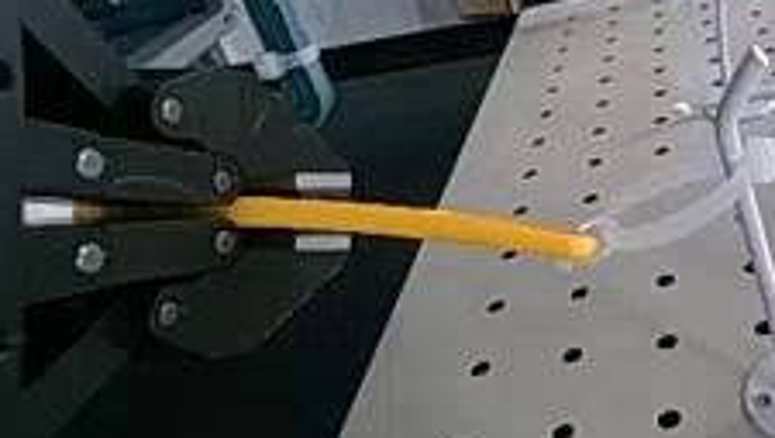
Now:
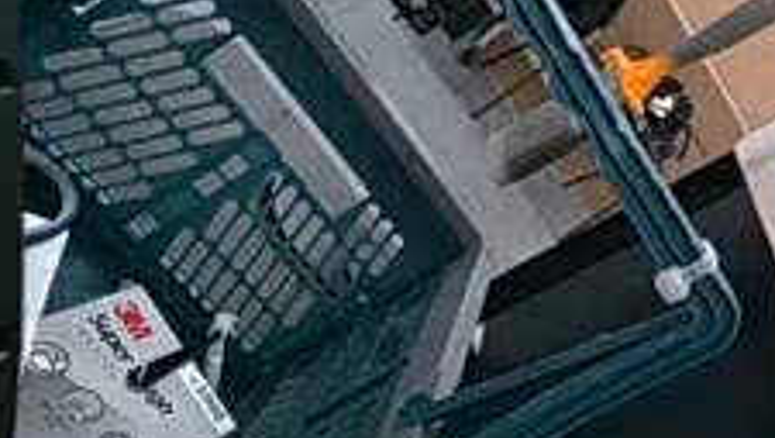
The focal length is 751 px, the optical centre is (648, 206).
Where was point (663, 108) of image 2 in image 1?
out of view
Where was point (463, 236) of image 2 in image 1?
out of view
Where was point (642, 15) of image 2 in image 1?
out of view
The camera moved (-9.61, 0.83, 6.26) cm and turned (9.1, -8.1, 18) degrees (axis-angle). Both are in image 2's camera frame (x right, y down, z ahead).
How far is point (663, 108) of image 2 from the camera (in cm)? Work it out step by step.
In image 1: out of view, so can't triangulate
Depth by eye ~ 347.0 cm
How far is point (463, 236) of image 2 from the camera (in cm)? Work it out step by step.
In image 1: out of view, so can't triangulate
Depth by eye ~ 35.7 cm
